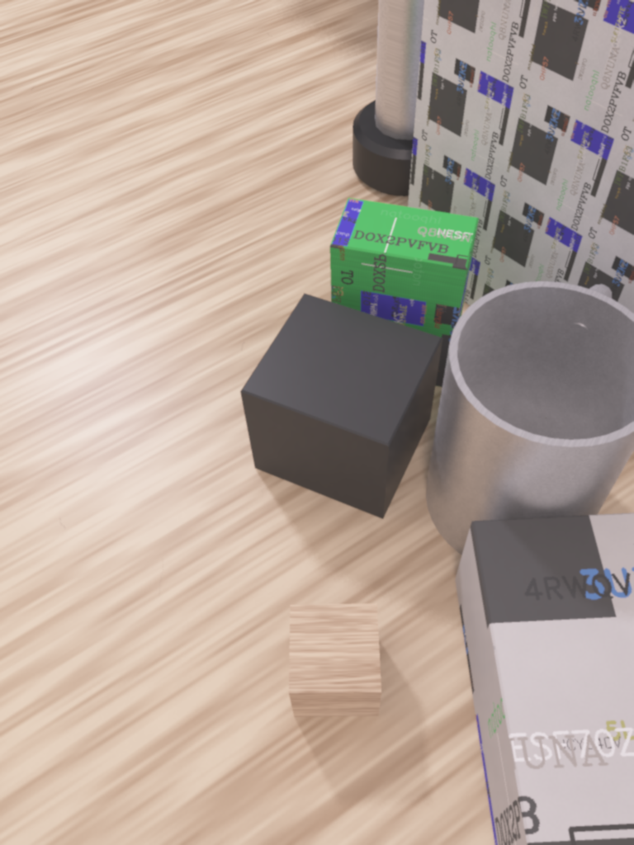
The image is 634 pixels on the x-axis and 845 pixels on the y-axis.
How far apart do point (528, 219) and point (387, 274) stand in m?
0.076

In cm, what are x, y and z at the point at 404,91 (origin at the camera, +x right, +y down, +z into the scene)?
(5.1, -19.4, 45.4)

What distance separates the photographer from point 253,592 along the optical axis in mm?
352

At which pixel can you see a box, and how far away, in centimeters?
[404,266], 35.0 centimeters

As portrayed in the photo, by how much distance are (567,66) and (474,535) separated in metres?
0.189

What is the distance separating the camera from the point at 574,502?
0.301 meters

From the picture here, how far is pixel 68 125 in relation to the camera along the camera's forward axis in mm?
558

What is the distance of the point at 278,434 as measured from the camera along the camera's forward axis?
0.350m

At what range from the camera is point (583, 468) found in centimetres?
27.8

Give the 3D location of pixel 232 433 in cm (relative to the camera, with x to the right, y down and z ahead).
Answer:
(-4.4, 0.6, 40.2)

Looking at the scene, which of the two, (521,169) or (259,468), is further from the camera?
(259,468)

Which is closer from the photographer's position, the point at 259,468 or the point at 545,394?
the point at 545,394

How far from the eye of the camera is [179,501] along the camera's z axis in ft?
1.247

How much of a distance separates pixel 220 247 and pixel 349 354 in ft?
0.572

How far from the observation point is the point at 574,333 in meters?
0.325

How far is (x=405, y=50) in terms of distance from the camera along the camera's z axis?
434 millimetres

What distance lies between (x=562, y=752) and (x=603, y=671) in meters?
0.033

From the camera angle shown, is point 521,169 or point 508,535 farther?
point 521,169
